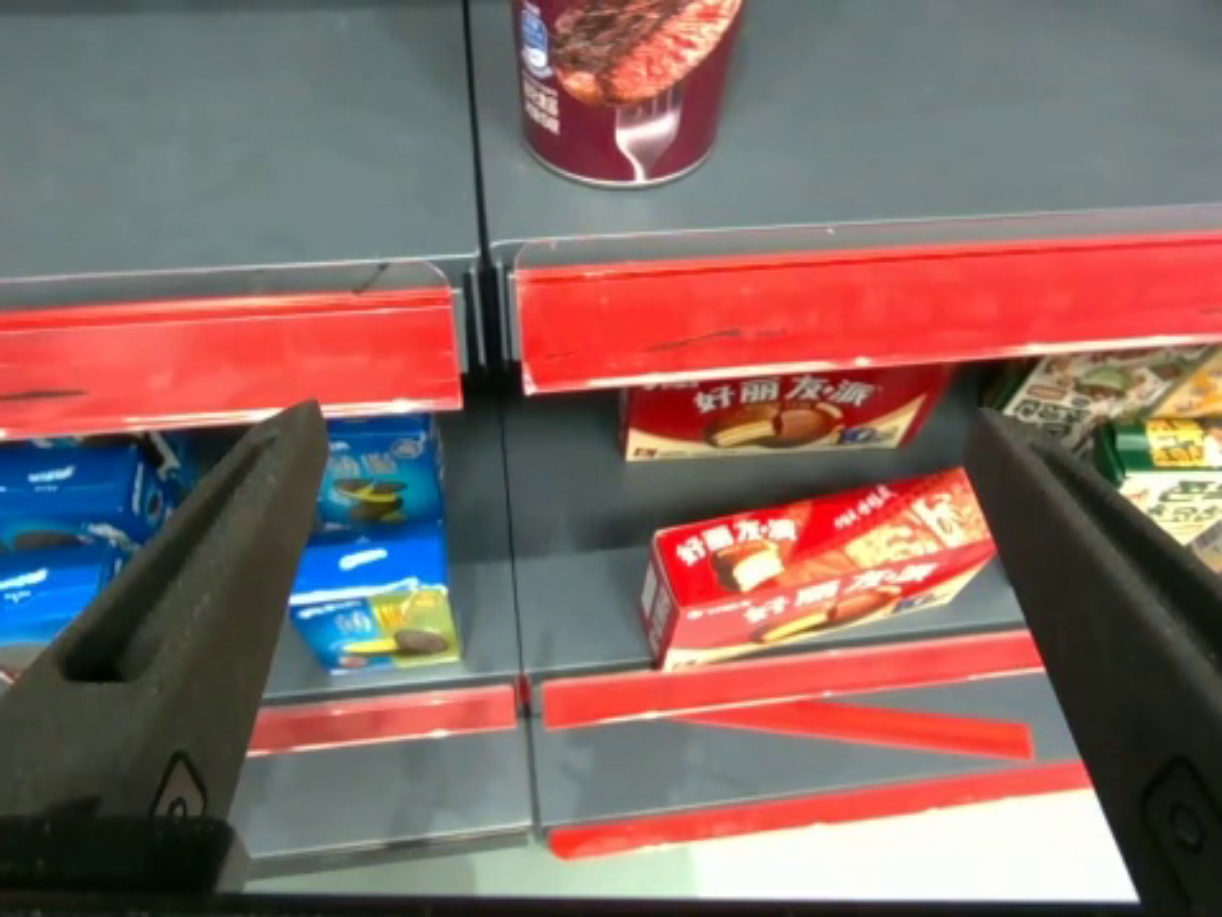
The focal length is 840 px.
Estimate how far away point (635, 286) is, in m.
0.24
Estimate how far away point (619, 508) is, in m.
0.59
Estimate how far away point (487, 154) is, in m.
0.27
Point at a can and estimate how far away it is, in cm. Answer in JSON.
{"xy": [622, 59], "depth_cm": 21.8}
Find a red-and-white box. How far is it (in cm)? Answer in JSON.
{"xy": [767, 576], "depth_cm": 47.1}
